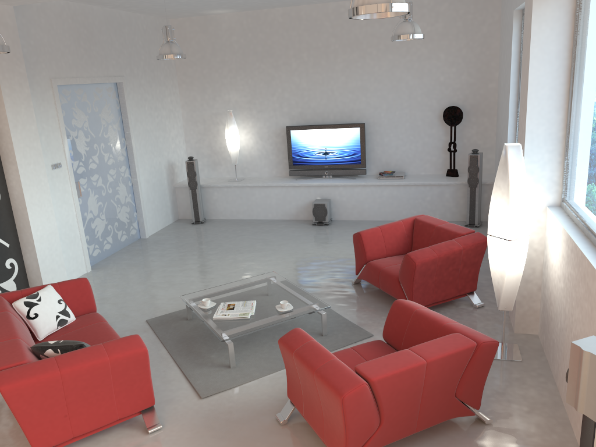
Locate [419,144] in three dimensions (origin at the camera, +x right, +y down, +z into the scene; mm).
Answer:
(2043, -1331, 8647)

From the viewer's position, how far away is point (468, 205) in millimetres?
7820

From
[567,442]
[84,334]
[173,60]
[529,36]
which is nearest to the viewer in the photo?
[567,442]

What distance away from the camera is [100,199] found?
7450mm

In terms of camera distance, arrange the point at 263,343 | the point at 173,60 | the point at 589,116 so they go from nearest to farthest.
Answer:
the point at 589,116 < the point at 263,343 < the point at 173,60

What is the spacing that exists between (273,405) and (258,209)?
544 cm

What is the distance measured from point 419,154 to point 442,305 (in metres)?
3.92

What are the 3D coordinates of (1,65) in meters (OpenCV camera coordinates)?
(-3.10, -1.65, 5.39)

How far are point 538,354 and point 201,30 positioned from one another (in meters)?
7.48

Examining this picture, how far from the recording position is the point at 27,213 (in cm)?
576

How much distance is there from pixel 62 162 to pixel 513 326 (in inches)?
219

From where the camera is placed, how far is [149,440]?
11.9 ft

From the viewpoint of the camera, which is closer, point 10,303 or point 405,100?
point 10,303

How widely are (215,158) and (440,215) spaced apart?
4230 mm

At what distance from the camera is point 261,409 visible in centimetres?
387

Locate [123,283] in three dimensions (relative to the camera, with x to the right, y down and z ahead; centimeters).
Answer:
(-222, 76, 655)

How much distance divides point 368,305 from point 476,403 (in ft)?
6.97

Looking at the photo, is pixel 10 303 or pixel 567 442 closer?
pixel 567 442

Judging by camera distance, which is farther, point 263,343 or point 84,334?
point 263,343

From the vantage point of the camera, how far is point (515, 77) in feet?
21.8

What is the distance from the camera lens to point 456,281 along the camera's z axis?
17.0 feet

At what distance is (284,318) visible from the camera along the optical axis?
467 cm

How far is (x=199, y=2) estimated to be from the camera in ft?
24.3
